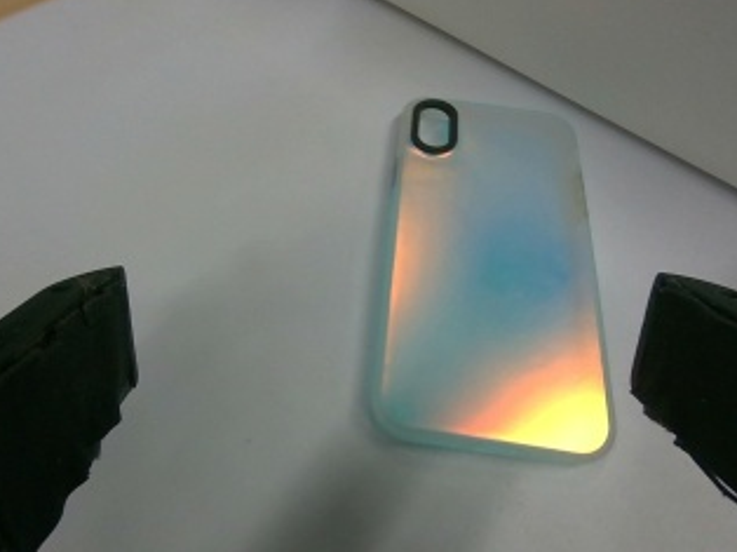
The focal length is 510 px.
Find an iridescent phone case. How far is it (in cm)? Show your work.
Pixel: (494, 280)
Opposite edges: (374, 273), (597, 285)
Span in the image = sqrt((597 - 374)^2 + (285 - 273)^2) = 223 px
Actual span ≈ 8.2 cm
Depth = focal length * actual span / span in the image = 510 * 8.2 / 223 = 18.8 cm
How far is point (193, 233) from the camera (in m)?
0.188
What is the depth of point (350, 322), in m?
0.173
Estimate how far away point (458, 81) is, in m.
0.239
